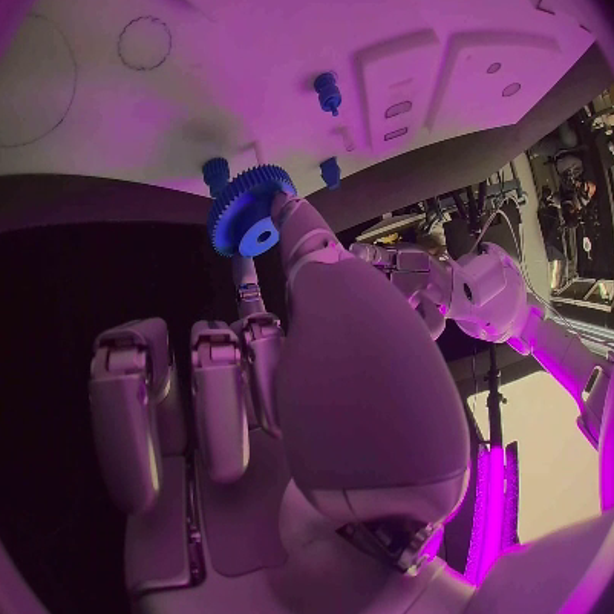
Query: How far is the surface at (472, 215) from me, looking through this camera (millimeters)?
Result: 615 mm
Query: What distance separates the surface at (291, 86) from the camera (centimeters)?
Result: 10 cm
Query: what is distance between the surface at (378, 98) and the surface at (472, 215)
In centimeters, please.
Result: 78 cm
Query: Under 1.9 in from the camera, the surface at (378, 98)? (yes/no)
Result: No
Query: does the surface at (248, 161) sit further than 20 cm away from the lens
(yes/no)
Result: No
